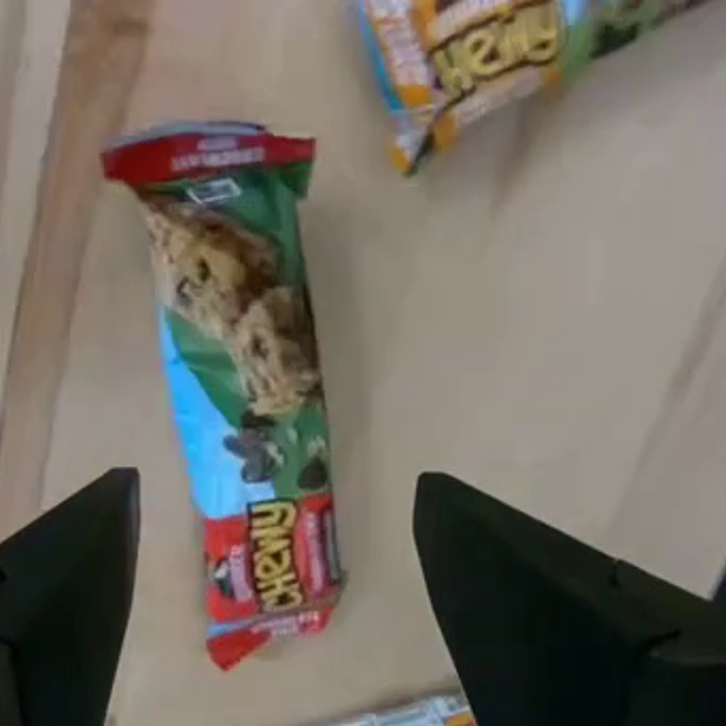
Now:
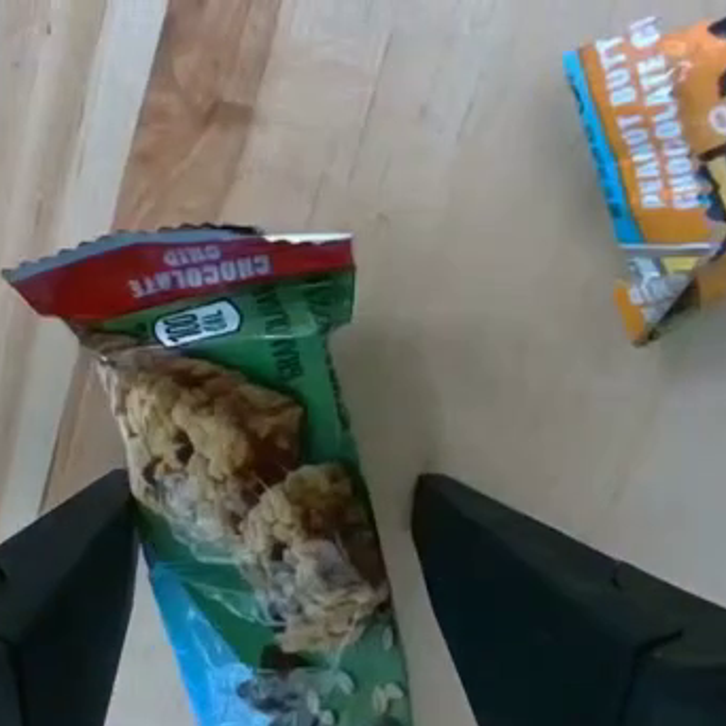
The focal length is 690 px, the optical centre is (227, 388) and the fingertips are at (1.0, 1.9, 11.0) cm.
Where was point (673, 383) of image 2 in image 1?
[431, 206]
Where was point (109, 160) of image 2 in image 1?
[47, 61]
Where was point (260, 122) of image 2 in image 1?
[153, 31]
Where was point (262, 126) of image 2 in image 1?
[155, 34]
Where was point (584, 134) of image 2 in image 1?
[363, 40]
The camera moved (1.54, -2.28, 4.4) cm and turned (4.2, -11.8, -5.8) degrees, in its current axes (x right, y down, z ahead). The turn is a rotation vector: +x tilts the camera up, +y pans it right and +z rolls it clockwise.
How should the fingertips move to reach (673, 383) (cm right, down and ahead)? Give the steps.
Match in image 1: (431, 206)
Lens distortion: small
Corrected for the turn = (431, 206) rotated by (-4.2, 11.8, 5.8) degrees = (610, 276)
Shift in y = 276 − 383 = -107 px
Pixels from centre = 276 − 388 = -112 px
Depth = (focal length × move down − pixels from centre × move ahead) / shift = (690 × (-2.28) − (-112) × 4.4) / (-107) = (-1573.2 − (-492.8)) / (-107) = -1080.4 / (-107) = 10.1 cm
Right of the camera = (x − centre x) × depth / focal length = (673 − 227) × 10.1 / 690 = 6.5 cm
Down from the camera = (y − centre y) × depth / focal length = (383 − 388) × 10.1 / 690 = -0.1 cm
From the fingertips = (right, down, depth) − fingertips = (6.5, -0.1, 10.1) − (1.0, 1.9, 11.0) = (5.5, -2.0, -0.9) cm
Would the fingertips close on that exact spot? no
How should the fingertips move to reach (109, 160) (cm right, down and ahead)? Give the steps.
Match in image 1: (47, 61)
Lens distortion: small
Corrected for the turn = (47, 61) rotated by (-4.2, 11.8, 5.8) degrees = (225, 120)
Shift in x = 225 − 109 = 116 px
Pixels from centre = 225 − 227 = -2 px
Depth = (focal length × move right − pixels from centre × move ahead) / shift = (690 × 1.54 − (-2) × 4.4) / 116 = (1062.6 − (-8.8)) / 116 = 1071.4 / 116 = 9.2 cm
Right of the camera = (x − centre x) × depth / focal length = (109 − 227) × 9.2 / 690 = -1.6 cm
Down from the camera = (y − centre y) × depth / focal length = (160 − 388) × 9.2 / 690 = -3.0 cm
From the fingertips = (right, down, depth) − fingertips = (-1.6, -3.0, 9.2) − (1.0, 1.9, 11.0) = (-2.6, -4.9, -1.8) cm
Would the fingertips close on that exact spot? no
